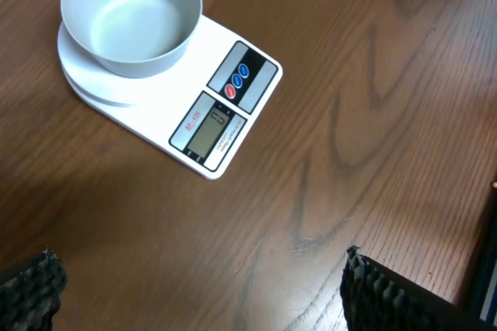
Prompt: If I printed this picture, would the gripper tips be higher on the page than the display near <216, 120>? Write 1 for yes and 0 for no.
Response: 0

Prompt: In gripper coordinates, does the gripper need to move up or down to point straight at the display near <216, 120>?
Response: Down

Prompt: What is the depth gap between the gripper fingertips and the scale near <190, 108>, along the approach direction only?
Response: 22.6 centimeters

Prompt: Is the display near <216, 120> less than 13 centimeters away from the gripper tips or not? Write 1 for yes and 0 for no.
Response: 0

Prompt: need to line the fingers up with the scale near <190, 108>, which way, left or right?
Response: Left

